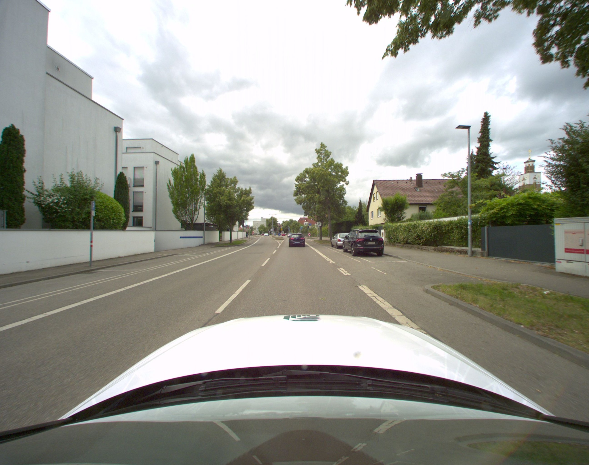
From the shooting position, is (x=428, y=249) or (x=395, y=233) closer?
(x=428, y=249)

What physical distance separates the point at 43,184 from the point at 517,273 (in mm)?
20745

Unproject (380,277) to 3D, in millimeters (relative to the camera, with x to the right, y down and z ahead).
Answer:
(2681, 1508, 7242)

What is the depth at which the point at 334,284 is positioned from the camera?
6465mm

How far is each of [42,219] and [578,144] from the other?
70.4 ft

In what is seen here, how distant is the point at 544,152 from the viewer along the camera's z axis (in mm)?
6972

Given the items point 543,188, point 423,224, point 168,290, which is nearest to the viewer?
point 168,290

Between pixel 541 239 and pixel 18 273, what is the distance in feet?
63.2

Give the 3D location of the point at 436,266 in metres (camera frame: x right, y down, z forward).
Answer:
(5.65, 1.43, 9.01)

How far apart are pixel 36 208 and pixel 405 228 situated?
2154 centimetres

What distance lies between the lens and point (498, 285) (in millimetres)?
5401

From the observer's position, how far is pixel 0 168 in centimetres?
979

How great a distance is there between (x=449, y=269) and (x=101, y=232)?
16.9 meters

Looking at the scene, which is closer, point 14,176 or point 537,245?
point 537,245

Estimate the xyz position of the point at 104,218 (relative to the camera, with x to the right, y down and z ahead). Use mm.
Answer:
(-11553, -730, 13133)

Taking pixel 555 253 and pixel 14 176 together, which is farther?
pixel 14 176

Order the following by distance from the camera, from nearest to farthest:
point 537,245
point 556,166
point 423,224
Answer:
point 556,166
point 537,245
point 423,224

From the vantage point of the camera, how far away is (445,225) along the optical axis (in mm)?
12640

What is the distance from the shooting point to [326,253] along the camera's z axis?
52.0 feet

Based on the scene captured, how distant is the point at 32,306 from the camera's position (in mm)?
4937

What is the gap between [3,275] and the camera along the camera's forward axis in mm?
7930

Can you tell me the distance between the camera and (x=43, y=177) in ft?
37.3

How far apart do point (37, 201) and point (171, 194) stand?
49.9ft
